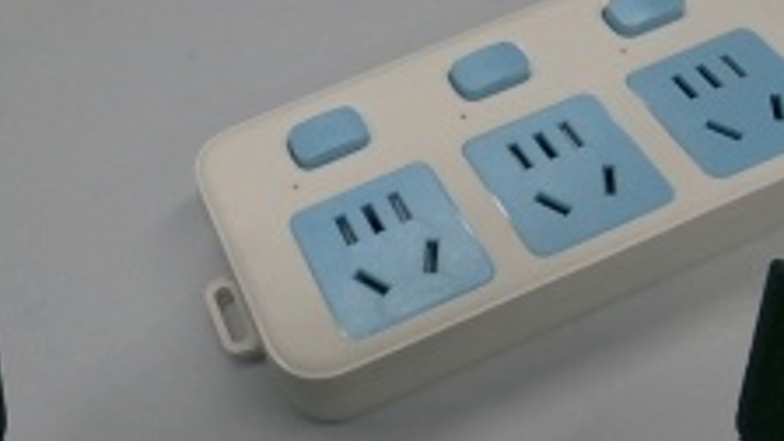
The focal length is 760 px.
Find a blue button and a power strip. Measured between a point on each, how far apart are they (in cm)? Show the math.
Blue button: at (491, 68), depth ≈ 17.9 cm
Power strip: at (512, 176), depth ≈ 16.6 cm
Difference in the image plane ≈ 2.7 cm
Depth difference = 17.9 - 16.6 = 1.3 cm
Straight-line distance = √(difference in the image plane² + depth difference²) = √(2.7² + 1.3²) = 3.0 cm
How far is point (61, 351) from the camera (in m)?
0.20
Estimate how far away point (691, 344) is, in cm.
17.3
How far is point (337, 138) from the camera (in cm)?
17.5
